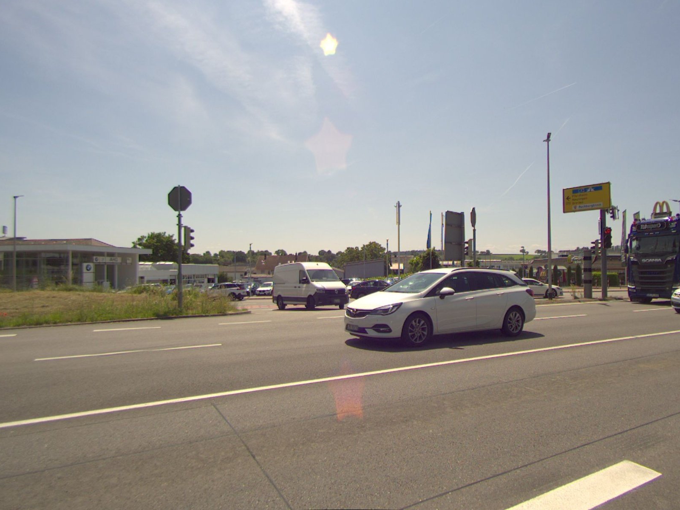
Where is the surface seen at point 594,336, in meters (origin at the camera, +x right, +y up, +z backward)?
(5.19, -1.59, -8.33)

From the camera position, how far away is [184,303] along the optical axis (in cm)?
1508

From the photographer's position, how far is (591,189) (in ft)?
76.0

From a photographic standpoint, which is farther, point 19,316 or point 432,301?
point 19,316

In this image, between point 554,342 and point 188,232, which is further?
point 188,232

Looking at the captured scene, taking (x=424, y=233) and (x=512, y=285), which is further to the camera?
(x=424, y=233)

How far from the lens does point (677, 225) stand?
18248 millimetres

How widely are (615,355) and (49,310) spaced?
45.0 feet

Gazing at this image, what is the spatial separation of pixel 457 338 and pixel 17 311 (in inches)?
533

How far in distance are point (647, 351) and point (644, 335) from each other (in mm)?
1950

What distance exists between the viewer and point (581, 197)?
2356 centimetres

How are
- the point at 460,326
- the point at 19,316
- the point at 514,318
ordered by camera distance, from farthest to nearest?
the point at 19,316, the point at 514,318, the point at 460,326

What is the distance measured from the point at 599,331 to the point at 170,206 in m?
14.4

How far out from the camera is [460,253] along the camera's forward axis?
24.9 m

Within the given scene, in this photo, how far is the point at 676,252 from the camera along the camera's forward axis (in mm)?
18105

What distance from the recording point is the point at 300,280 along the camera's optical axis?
2236 cm

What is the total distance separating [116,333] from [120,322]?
2739 mm

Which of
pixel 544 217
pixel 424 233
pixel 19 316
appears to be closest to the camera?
pixel 19 316

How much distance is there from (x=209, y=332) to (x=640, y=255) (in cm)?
1924

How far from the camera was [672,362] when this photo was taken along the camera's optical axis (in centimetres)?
608

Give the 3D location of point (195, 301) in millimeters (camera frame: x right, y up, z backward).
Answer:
(-5748, -1767, -16898)

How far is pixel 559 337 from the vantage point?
27.2ft

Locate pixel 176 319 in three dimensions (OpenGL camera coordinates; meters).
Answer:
(-4.78, -1.82, -12.45)
